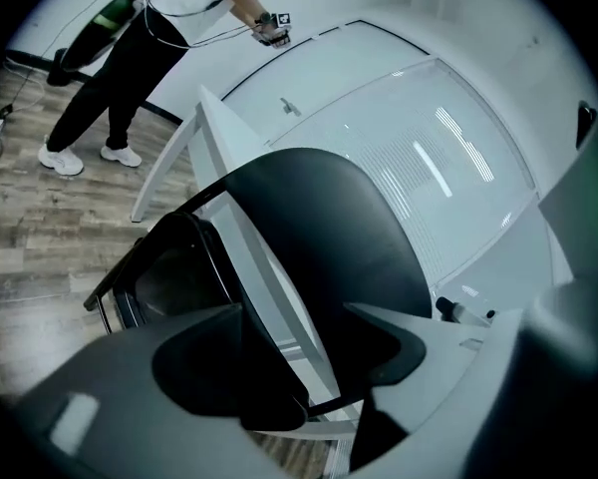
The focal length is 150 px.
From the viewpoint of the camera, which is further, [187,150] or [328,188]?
[187,150]

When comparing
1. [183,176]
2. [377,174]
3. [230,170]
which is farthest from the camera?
[183,176]

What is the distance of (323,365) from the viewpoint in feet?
0.74

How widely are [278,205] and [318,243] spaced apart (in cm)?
7.8

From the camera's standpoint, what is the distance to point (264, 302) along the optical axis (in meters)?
0.97

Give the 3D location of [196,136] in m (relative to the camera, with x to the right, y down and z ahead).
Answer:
(-1.188, -1.209, 1.314)

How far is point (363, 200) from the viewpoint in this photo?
0.654 feet

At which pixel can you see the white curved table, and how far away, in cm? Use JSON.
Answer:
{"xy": [424, 160], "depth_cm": 62.6}

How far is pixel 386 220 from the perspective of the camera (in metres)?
0.20

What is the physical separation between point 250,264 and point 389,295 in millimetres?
925

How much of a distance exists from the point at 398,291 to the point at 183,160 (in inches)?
68.49

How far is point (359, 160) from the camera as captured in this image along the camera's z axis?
728 mm

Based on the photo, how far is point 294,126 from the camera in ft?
2.71

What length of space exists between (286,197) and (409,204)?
75.4 cm

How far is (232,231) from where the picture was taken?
39.95 inches

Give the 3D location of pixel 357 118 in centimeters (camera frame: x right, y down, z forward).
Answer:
(35.6, -71.5, 71.3)

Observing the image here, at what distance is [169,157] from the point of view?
1.379 feet

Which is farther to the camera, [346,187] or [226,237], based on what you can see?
[226,237]
